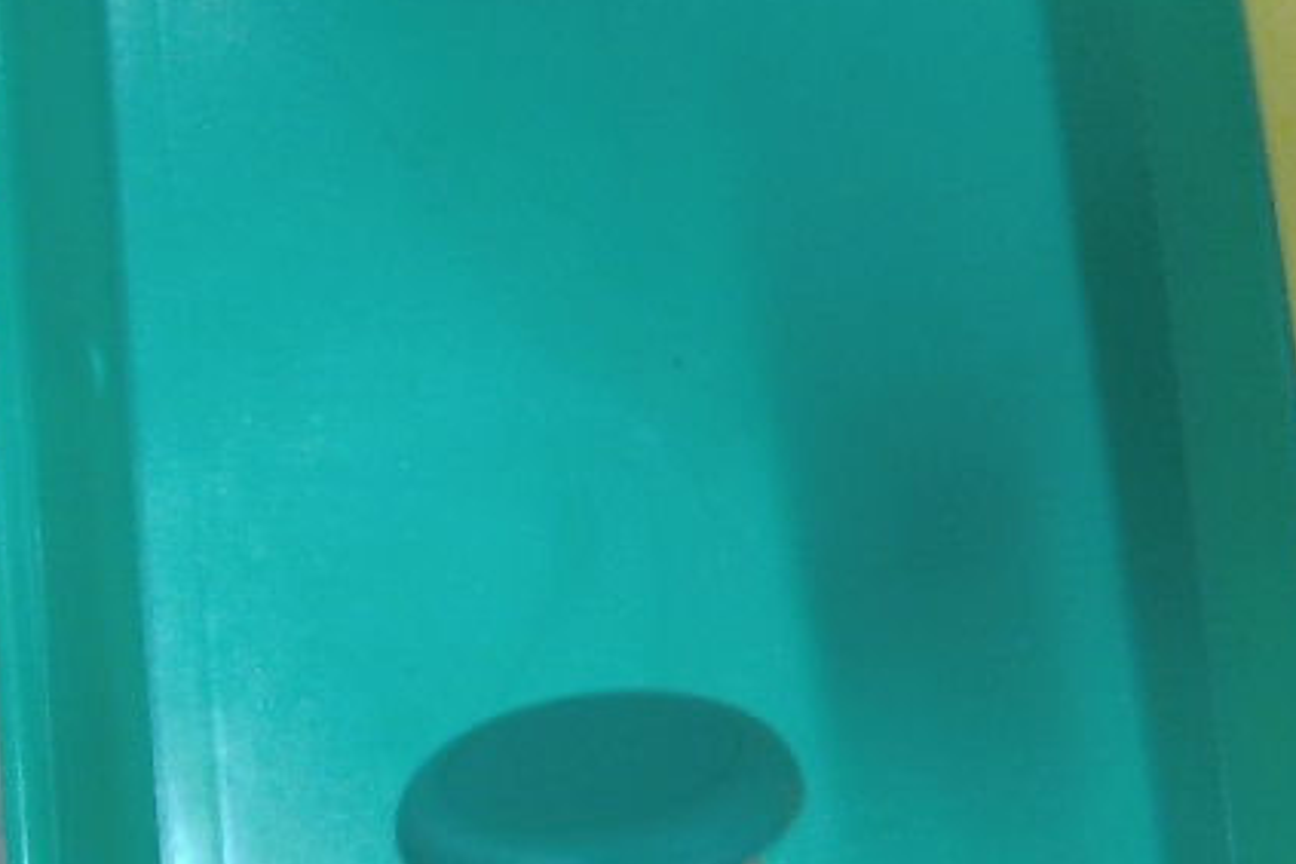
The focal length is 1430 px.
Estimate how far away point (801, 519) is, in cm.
28.2
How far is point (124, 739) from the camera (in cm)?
28.1
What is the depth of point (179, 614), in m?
0.288
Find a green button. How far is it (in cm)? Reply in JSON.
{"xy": [595, 810], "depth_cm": 13.1}
